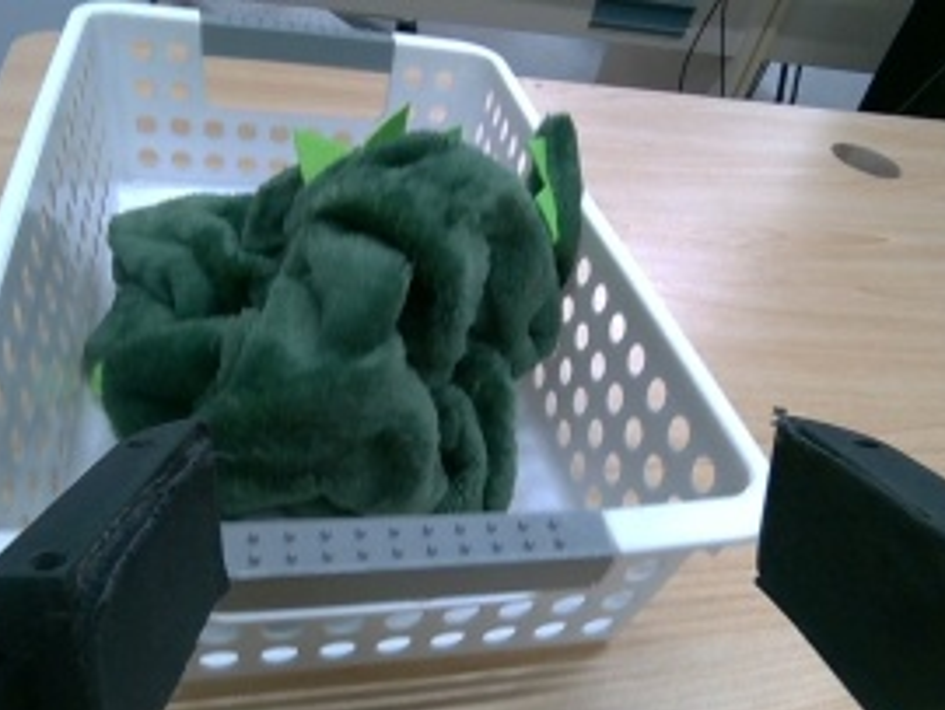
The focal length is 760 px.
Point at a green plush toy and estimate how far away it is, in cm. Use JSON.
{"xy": [334, 320], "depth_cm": 16.8}
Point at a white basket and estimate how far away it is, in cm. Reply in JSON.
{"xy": [414, 585], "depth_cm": 14.3}
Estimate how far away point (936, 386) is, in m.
0.337
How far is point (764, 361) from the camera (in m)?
0.329
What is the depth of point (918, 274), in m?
0.414
